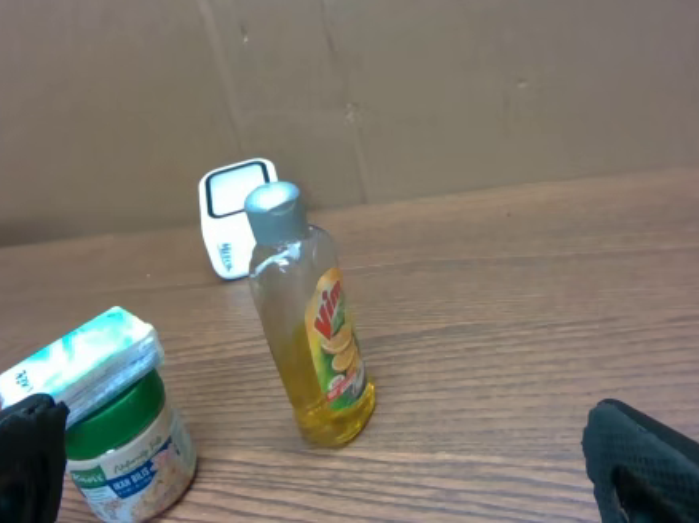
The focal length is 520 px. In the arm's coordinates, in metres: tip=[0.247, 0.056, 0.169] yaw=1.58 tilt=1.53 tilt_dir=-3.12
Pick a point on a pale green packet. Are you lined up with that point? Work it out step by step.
Pale green packet: pixel (104, 356)
Spot straight below the gripper: below the picture
Offset right in the picture ~ -0.146 m
Offset up in the picture ~ 0.142 m
Picture right, in the arm's axes = (cos(yaw), sin(yaw)) = (cos(1.58), sin(1.58)) = (-0.009, 1.000)
Picture up, in the arm's axes = (-sin(yaw), cos(yaw)) = (-1.000, -0.009)
Move = offset right * picture right + offset up * picture up = -0.146 * (-0.009, 1.000) + 0.142 * (-1.000, -0.009) = (-0.141, -0.147) m
Goal = tip + move = (0.247, 0.056) + (-0.141, -0.147) = (0.106, -0.091) m
Distance to move = sqrt((-0.141)**2 + (-0.147)**2) = 0.204 m
Lined up (within 0.02 m)? 0.204 >= 0.02, so no
